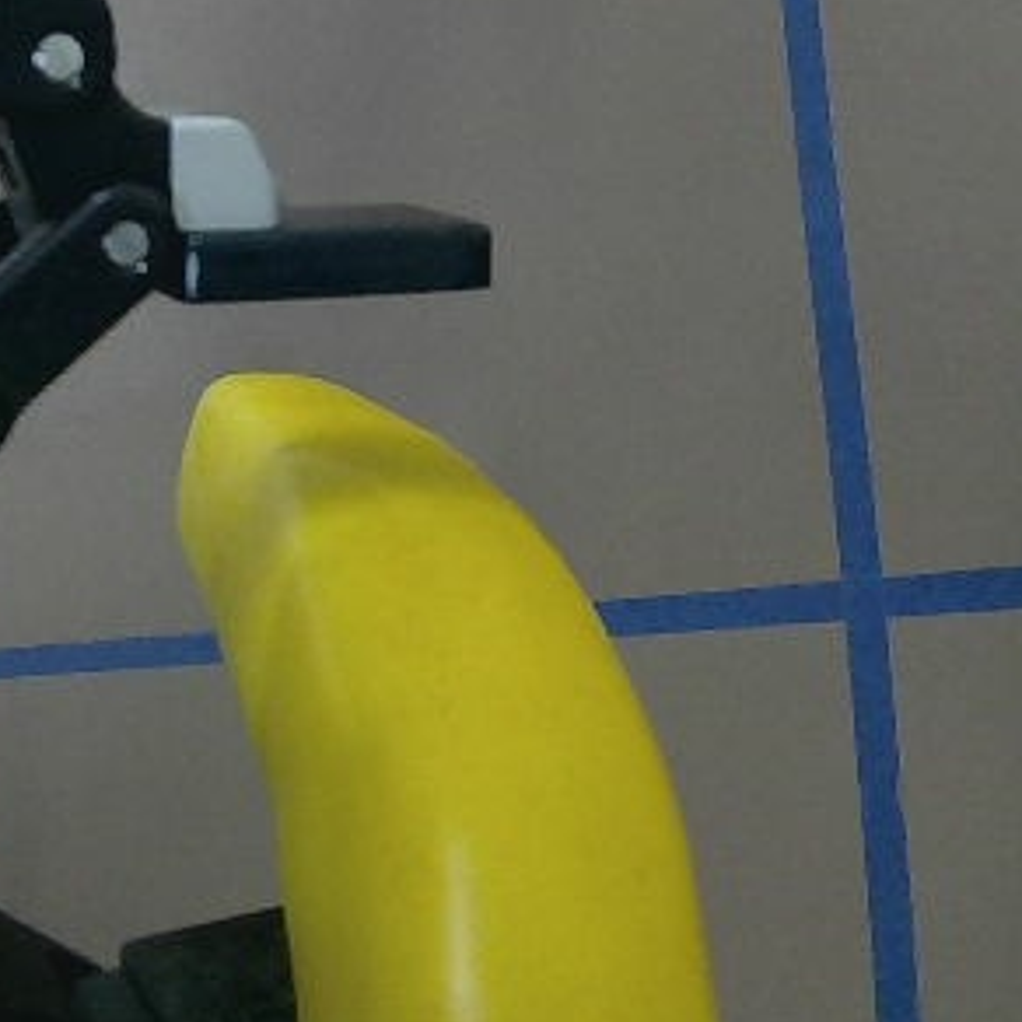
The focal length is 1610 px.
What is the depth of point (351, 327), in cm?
50.1
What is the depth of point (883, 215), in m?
0.42
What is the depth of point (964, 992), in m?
0.36
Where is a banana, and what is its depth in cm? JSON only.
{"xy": [484, 862], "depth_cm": 12.8}
